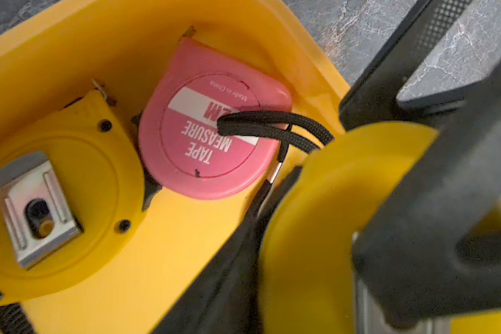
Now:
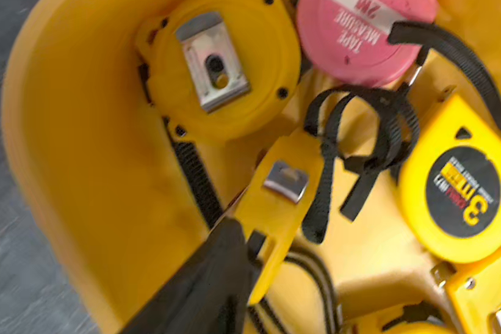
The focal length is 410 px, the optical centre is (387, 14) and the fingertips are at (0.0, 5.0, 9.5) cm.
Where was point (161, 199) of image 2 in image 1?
out of view
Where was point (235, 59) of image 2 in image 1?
[62, 200]
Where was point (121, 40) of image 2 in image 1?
out of view
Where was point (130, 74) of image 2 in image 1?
out of view
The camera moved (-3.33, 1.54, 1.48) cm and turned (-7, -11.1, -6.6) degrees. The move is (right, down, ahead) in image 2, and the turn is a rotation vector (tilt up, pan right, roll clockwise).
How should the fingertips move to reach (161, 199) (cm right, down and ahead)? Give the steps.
Same point in image 1: out of view, so can't triangulate
Depth by eye ≈ 17.0 cm
Right of the camera ≈ -9.4 cm
Down from the camera ≈ 7.2 cm
Offset = (right, down, depth) − fingertips = (-9.4, 7.2, 17.0) − (0.0, 5.0, 9.5) = (-9.4, 2.2, 7.5) cm
Would closing now pinch that exact spot? no
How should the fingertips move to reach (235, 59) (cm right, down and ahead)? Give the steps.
Same point in image 1: (62, 200)
Lens distortion: small
With the camera's turn undone = (62, 200) rotated by (7, 11.1, 6.6) degrees = (171, 97)
Disparity in x = 171 − 235 = -64 px
Pixels from centre = 171 − 387 = -216 px
Depth = (focal length × move right − pixels from centre × move ahead) / disparity = (410 × (-3.33) − (-216) × 1.48) / (-64) = (-1365.3 − (-319.68)) / (-64) = -1045.62 / (-64) = 16.3 cm
Right of the camera = (x − centre x) × depth / focal length = (235 − 387) × 16.3 / 410 = -6.0 cm
Down from the camera = (y − centre y) × depth / focal length = (59 − 14) × 16.3 / 410 = 1.8 cm
Offset = (right, down, depth) − fingertips = (-6.0, 1.8, 16.3) − (0.0, 5.0, 9.5) = (-6.0, -3.2, 6.8) cm
Would closing now pinch that exact spot? no
